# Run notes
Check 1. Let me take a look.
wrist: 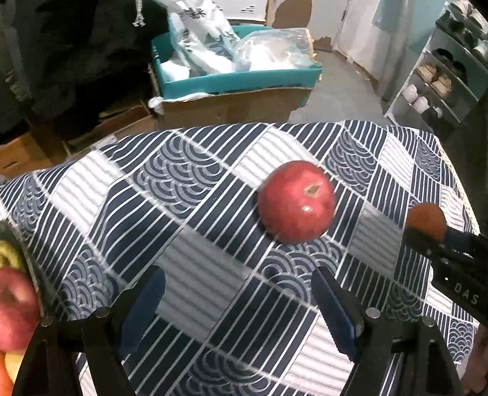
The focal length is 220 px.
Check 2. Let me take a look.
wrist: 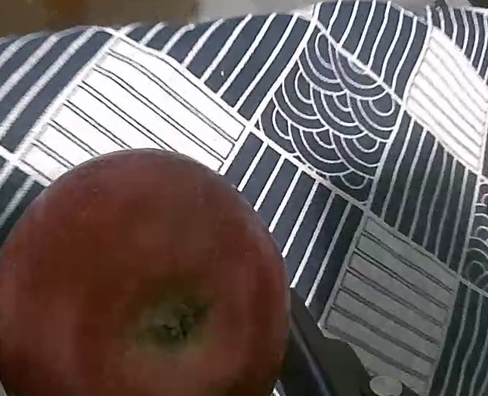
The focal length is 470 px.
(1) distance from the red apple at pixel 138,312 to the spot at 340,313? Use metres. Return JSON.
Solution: {"result_m": 0.154}
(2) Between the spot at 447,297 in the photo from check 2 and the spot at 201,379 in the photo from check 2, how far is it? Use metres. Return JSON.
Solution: {"result_m": 0.201}
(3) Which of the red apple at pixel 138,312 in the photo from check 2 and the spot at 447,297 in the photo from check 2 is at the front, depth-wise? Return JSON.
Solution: {"result": "red apple at pixel 138,312 in the photo from check 2"}
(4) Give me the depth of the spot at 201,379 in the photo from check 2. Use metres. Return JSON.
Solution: {"result_m": 0.077}
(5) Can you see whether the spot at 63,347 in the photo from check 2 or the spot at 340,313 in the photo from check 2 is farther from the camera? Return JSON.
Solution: {"result": "spot at 340,313 in the photo from check 2"}
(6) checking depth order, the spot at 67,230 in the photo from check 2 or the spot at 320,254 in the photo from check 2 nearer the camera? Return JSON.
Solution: {"result": "spot at 67,230 in the photo from check 2"}
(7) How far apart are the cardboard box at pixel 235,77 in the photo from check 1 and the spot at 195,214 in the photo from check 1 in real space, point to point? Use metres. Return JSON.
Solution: {"result_m": 0.291}
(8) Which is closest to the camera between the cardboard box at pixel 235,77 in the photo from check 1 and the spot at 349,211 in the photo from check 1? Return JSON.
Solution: {"result": "spot at 349,211 in the photo from check 1"}
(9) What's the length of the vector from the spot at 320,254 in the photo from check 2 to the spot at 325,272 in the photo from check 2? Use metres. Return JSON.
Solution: {"result_m": 0.009}
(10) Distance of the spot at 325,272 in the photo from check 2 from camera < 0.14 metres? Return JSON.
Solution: {"result": false}
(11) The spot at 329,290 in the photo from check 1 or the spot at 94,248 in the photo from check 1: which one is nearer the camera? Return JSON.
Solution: {"result": "spot at 329,290 in the photo from check 1"}
